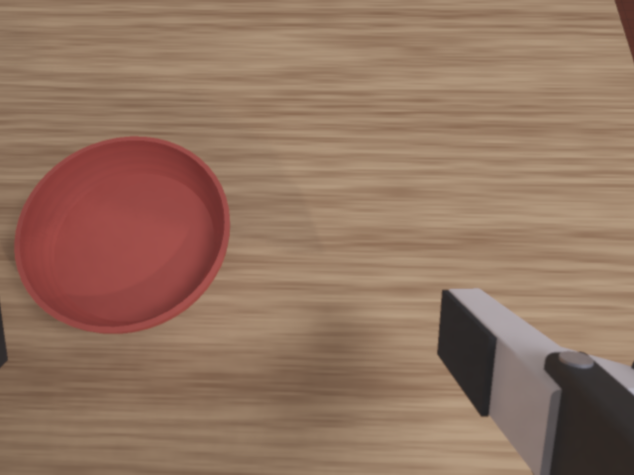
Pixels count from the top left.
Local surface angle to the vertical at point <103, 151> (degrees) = 10
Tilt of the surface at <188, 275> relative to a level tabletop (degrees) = 0
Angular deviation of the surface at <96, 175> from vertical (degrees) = 29
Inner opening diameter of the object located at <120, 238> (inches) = 2.5
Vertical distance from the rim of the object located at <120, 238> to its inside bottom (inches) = 0.5
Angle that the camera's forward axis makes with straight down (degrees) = 23
